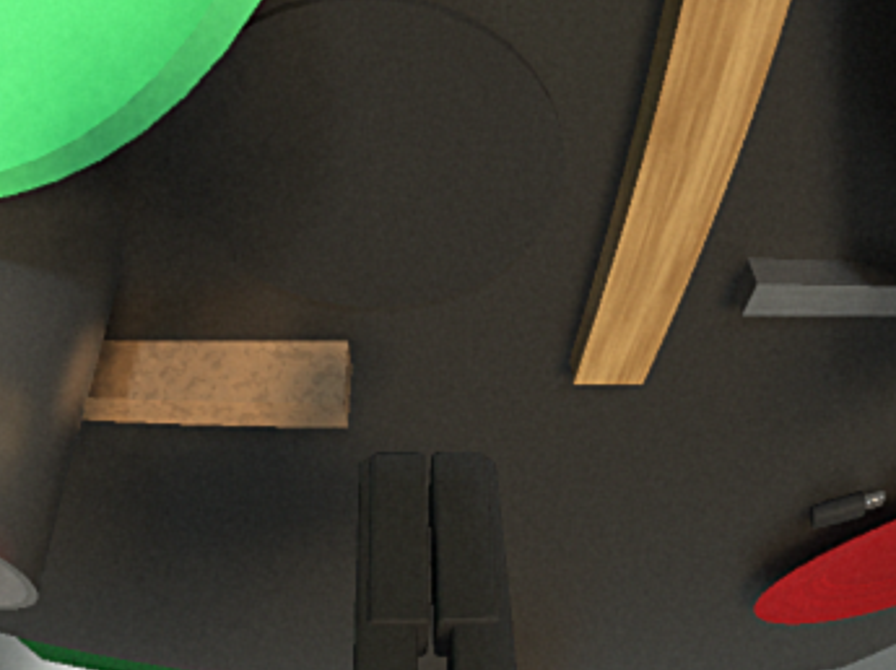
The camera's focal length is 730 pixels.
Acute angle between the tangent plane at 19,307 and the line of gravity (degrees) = 1
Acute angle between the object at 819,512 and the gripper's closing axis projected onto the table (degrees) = 24
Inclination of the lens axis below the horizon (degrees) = 37
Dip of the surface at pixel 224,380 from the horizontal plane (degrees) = 90
